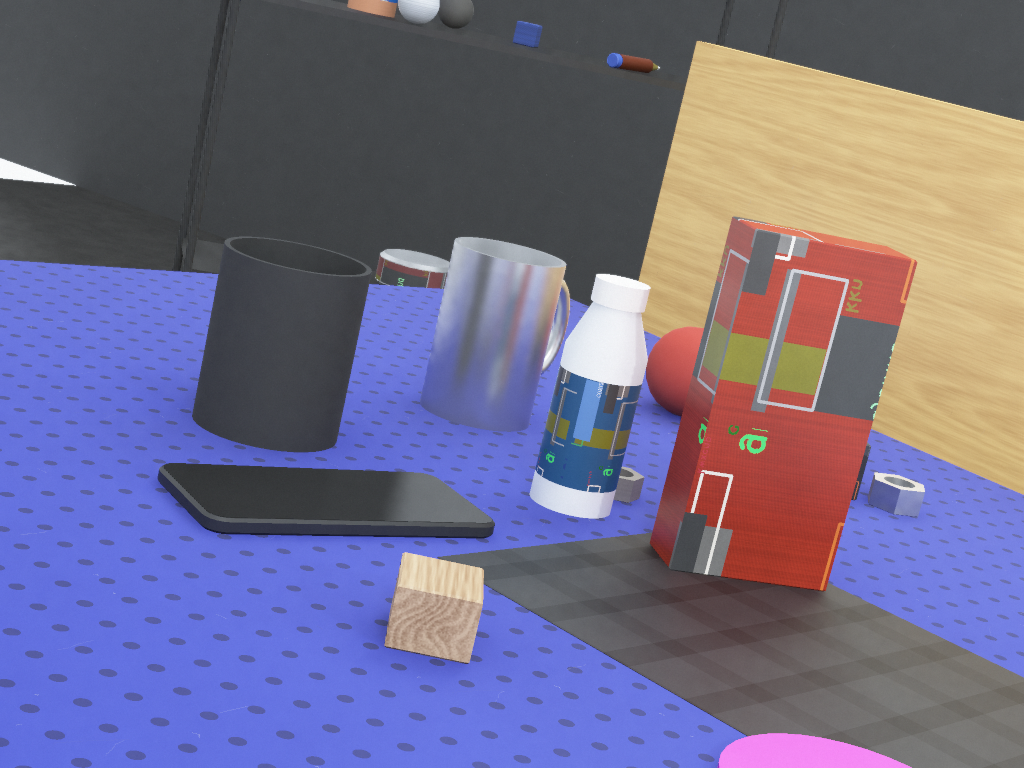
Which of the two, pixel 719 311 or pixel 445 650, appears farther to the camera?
pixel 719 311

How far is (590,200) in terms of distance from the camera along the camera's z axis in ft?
14.759

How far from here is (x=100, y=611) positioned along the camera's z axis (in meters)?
0.696

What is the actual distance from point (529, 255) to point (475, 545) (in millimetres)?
307

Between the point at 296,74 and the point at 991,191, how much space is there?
3782 mm

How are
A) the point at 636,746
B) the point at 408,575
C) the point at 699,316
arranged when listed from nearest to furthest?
the point at 636,746, the point at 408,575, the point at 699,316

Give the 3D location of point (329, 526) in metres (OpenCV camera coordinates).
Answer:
(-0.087, 0.068, 0.837)

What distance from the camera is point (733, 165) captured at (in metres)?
1.588

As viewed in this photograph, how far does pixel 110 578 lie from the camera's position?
73.0 centimetres

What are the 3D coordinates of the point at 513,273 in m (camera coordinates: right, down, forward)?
(0.001, -0.067, 1.069)

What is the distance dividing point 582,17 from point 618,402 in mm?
3647

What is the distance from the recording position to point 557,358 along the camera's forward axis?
1342 mm

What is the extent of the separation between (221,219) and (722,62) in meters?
3.707

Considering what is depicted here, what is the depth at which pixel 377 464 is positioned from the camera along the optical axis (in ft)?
3.185

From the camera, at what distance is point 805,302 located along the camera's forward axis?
87.8cm

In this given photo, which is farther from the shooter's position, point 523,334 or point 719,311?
point 523,334

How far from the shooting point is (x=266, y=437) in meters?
0.951

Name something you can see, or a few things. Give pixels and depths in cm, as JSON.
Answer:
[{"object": "phone", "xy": [322, 502], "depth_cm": 86.0}, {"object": "box", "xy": [780, 404], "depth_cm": 89.1}]
